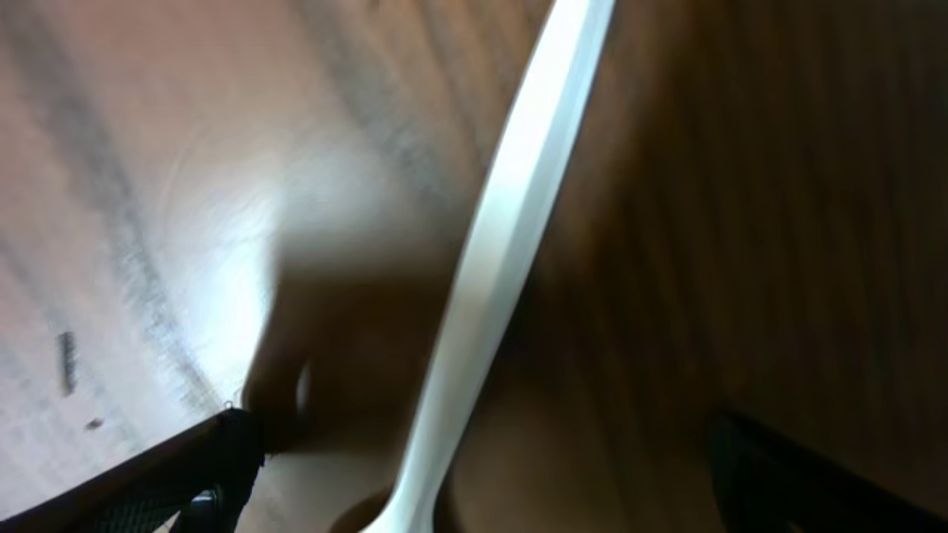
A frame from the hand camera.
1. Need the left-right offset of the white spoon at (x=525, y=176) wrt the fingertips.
0.4 inches right.
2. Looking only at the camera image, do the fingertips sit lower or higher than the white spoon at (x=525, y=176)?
Lower.
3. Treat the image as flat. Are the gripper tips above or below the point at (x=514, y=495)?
Above.
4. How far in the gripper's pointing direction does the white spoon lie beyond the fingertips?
0.3 inches.
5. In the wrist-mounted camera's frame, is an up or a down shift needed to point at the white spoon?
Up.
